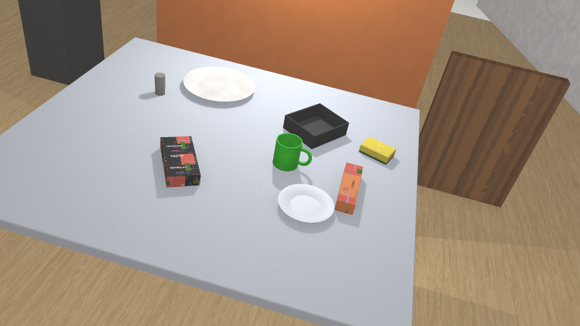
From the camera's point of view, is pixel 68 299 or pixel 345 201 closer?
pixel 345 201

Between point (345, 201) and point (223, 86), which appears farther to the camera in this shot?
point (223, 86)

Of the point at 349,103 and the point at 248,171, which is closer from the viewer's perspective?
the point at 248,171

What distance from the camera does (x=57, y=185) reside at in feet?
3.857

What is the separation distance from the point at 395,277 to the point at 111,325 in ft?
3.928

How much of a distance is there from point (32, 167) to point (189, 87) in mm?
566

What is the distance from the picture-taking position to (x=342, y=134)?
154.2 cm

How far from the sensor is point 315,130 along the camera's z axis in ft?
5.085

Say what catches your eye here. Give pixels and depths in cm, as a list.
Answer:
- tray (316,125): 157.5 cm
- plate (219,83): 168.8 cm
- box (349,189): 128.5 cm
- mug (289,155): 132.9 cm

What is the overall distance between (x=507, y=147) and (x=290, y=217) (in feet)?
5.852

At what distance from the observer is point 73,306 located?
72.81 inches

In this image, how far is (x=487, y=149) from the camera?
8.481 ft

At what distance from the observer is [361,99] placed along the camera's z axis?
5.801 feet

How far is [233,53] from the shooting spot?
81.02 inches

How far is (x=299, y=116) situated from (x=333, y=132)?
0.431 feet

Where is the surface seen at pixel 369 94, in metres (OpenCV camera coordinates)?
(0.329, -0.286, 2.018)

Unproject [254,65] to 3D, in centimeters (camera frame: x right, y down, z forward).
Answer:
(-15.0, -41.6, 206.5)

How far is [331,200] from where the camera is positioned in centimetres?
126.9
